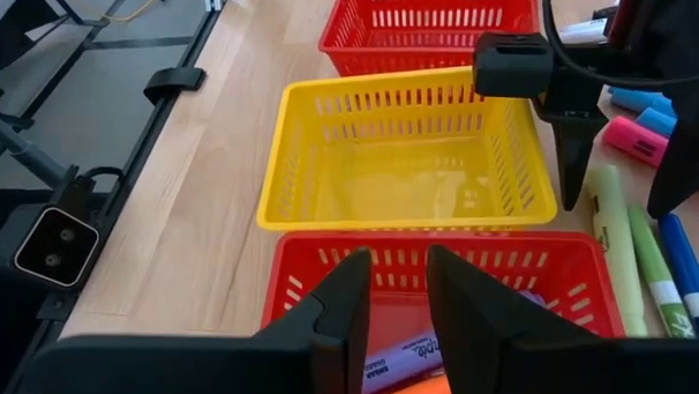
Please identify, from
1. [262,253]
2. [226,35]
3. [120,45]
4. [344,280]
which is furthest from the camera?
[120,45]

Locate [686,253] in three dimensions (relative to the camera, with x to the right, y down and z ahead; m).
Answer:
(0.186, 0.031, 0.198)

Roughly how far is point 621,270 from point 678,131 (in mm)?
82

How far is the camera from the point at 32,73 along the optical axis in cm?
199.4

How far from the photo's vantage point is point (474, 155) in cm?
26.5

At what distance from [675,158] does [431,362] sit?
17.1 cm

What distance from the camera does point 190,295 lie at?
24.7 cm

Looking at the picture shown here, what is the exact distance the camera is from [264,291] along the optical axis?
0.784 ft

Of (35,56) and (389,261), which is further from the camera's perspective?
(35,56)

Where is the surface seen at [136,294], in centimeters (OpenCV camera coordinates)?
(-14.3, 6.5, 25.4)

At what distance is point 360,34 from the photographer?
1.099ft

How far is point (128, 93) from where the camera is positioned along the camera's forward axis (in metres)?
1.766

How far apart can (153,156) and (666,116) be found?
0.385 meters

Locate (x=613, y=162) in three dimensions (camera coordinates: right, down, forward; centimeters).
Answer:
(17.7, -2.3, 24.4)

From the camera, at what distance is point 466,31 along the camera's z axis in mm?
332

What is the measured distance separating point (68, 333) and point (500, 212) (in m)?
0.291

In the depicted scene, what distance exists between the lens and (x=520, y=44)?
0.556ft

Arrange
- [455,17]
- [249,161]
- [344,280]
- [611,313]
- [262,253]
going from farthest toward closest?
[455,17], [249,161], [262,253], [611,313], [344,280]

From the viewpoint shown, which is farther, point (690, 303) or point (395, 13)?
point (395, 13)

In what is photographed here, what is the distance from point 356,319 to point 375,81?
0.201m

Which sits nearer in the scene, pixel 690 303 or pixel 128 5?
pixel 690 303

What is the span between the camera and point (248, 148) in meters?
0.308

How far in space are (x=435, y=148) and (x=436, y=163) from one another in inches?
0.52
